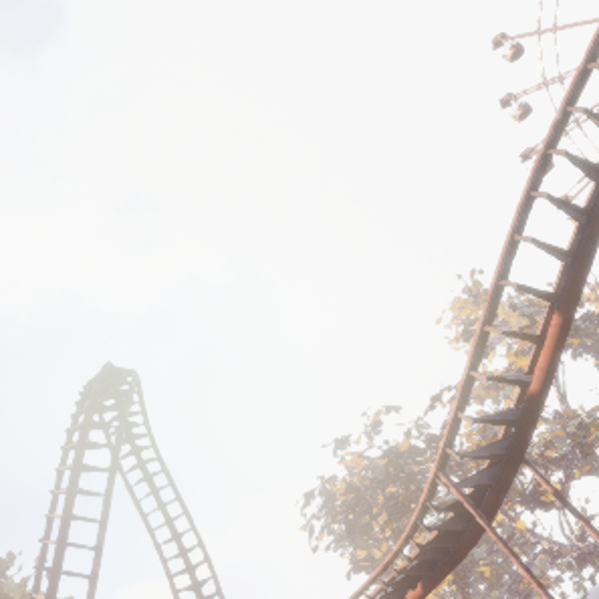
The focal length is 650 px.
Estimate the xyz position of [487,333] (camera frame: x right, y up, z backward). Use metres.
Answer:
(3.59, -0.69, -14.32)

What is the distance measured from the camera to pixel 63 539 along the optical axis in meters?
20.9

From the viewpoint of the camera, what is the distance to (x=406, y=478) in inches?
2078

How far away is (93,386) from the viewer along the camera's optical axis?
81.7 feet

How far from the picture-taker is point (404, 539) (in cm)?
1740

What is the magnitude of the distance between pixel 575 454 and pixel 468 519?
43.1 meters

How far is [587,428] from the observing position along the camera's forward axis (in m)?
55.2

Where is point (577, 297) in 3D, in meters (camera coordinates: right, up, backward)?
(5.24, 0.05, -14.25)

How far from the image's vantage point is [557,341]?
1424 centimetres

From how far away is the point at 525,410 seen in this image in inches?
575

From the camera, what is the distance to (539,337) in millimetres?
14312

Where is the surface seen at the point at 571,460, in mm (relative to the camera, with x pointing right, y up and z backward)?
(20997, -13065, -58603)

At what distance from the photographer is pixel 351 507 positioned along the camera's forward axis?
174ft
